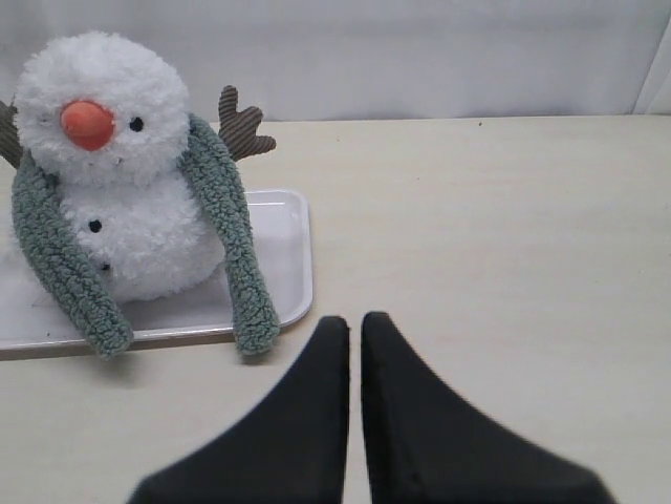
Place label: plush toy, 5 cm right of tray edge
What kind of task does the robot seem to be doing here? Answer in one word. Manipulation
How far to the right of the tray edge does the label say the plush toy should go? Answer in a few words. 5 cm
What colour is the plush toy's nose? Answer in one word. Orange
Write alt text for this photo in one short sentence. A plush snowman sits on a white tray on a pale tabletop, with dark gripper fingers in the foreground.
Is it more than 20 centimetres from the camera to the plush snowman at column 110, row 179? yes
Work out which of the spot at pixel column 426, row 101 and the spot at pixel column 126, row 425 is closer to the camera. the spot at pixel column 126, row 425
